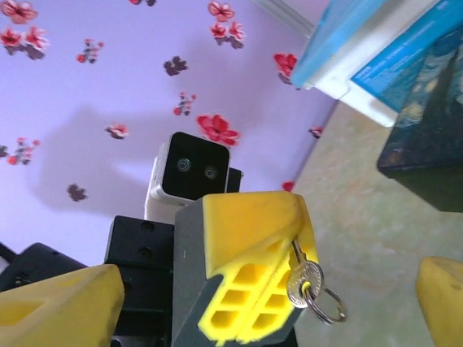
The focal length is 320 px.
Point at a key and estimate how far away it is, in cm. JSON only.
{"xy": [303, 276], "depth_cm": 10.5}
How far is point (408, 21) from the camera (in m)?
0.358
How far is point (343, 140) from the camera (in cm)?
65.5
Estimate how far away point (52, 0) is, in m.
0.723
